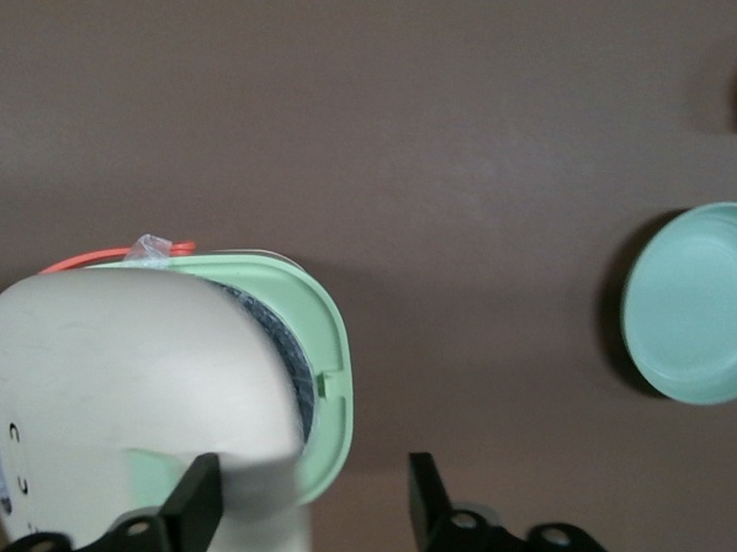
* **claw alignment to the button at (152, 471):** 54 millimetres to the left, 3 millimetres down.
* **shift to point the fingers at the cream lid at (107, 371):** 69 millimetres to the left, 29 millimetres up.
